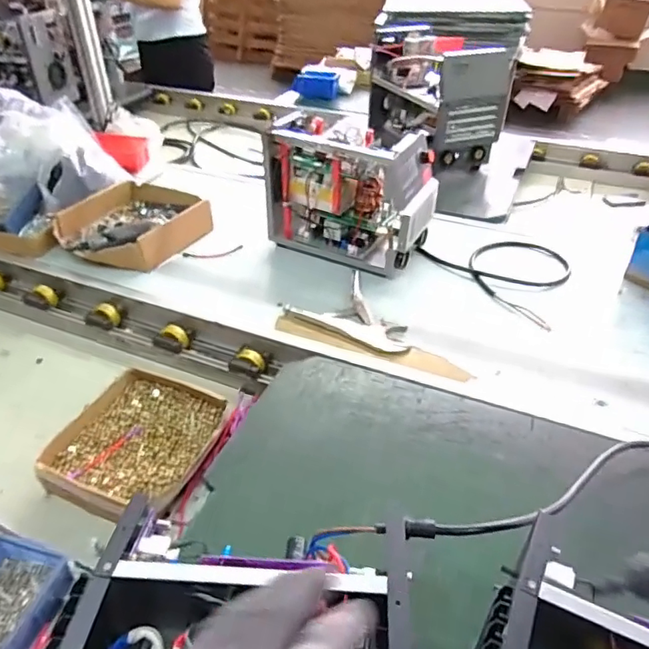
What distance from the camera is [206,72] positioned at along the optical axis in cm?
220.8

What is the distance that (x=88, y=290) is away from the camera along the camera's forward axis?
1007mm

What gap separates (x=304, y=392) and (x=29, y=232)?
28.01 inches

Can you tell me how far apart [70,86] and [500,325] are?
5.370 ft

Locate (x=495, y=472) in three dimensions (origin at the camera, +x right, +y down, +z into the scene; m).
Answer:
(0.205, 0.177, 0.635)

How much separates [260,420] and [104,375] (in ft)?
1.130

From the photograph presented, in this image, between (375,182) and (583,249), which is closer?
(375,182)

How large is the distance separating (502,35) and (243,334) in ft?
6.371

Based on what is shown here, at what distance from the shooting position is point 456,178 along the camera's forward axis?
131.6 centimetres

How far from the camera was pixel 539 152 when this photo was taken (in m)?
1.570

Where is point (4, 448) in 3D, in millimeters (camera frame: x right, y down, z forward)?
(-461, 179, 763)

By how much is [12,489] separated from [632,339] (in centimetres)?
94.0

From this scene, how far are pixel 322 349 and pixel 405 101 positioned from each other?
86.5 cm

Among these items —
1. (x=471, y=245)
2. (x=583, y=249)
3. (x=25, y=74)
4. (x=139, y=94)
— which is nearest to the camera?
(x=471, y=245)

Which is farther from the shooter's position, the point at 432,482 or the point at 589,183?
the point at 589,183

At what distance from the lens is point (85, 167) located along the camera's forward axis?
1107 millimetres

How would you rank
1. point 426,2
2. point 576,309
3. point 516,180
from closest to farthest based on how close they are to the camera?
point 576,309
point 516,180
point 426,2

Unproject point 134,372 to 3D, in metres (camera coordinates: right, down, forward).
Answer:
(-0.299, 0.076, 0.833)

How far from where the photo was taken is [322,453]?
0.646 metres

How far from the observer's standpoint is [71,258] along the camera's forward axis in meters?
1.006

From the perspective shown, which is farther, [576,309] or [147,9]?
[147,9]

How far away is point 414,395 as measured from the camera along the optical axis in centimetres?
74.3

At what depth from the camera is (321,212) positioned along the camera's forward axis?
3.347 ft
